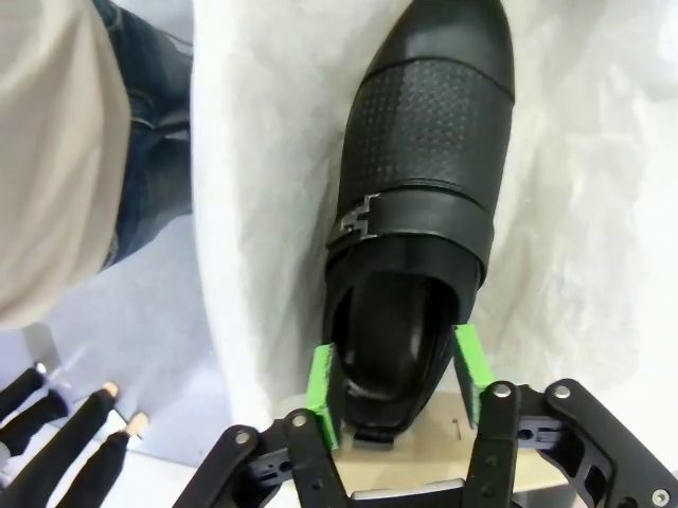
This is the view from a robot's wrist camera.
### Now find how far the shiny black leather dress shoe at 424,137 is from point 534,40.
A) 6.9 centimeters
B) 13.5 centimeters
B)

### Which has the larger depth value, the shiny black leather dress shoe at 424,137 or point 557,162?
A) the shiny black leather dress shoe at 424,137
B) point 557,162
B)

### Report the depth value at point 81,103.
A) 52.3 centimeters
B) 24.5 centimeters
B)

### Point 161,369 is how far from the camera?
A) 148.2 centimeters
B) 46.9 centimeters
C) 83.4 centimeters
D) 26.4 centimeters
A)

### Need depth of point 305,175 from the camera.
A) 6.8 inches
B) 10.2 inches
A)

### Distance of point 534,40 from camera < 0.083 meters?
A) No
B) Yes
A)

